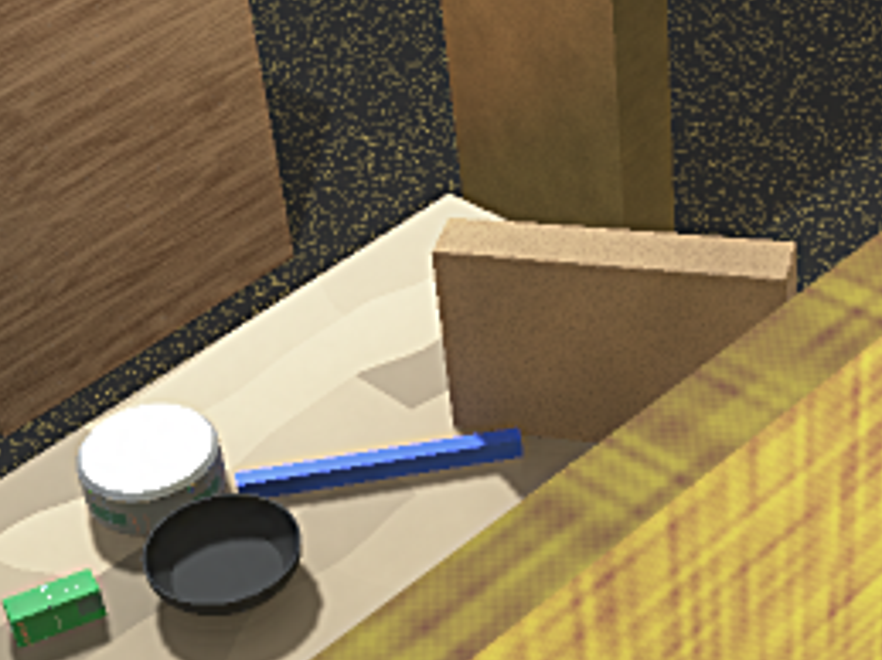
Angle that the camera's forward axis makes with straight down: 53°
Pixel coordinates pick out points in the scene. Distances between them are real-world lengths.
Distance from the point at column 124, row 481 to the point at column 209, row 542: 0.061 m
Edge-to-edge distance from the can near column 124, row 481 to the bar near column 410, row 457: 0.007 m
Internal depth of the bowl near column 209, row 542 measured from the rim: 0.019 m
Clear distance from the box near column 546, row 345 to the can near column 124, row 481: 0.138 m
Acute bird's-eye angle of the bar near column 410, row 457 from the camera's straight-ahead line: 87°
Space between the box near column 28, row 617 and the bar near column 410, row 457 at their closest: 0.103 m
